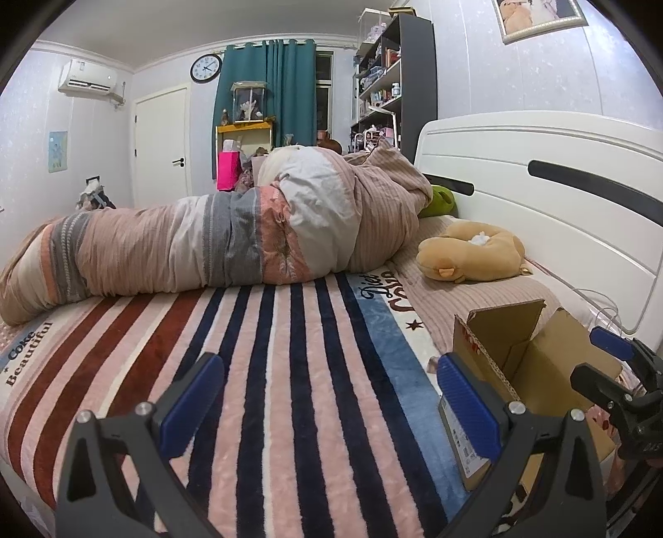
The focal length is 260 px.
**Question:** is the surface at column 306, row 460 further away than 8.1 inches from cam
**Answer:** yes

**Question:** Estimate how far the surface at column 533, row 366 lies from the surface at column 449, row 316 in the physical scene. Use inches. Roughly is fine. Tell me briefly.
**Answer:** About 8 inches apart.

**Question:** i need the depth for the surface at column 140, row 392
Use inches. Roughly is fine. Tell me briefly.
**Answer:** 12 inches.

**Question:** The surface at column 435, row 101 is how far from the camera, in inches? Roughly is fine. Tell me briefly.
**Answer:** Its depth is about 49 inches.

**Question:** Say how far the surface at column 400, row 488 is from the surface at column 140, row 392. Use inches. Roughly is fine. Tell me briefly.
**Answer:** About 16 inches, straight-line.

